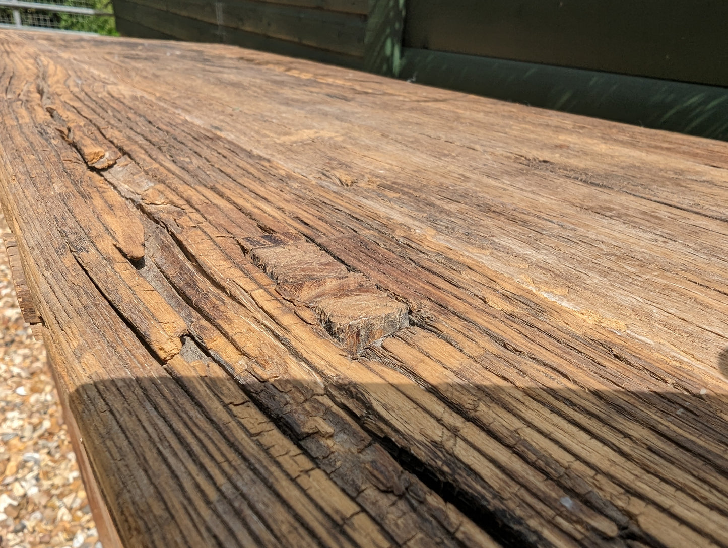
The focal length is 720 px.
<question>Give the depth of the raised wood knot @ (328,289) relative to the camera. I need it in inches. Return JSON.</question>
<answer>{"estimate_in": 10.5}</answer>
